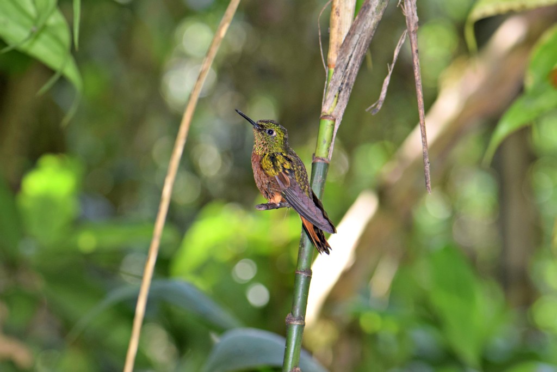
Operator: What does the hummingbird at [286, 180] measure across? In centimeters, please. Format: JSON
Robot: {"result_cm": 3.2}
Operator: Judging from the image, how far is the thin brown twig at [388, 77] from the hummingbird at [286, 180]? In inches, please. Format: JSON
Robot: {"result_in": 2.9}
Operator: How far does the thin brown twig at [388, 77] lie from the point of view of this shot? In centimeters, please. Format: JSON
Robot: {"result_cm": 42.8}
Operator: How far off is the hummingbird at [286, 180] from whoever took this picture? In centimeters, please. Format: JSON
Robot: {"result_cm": 42.0}
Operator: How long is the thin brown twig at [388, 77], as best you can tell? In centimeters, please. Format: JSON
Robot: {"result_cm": 4.7}
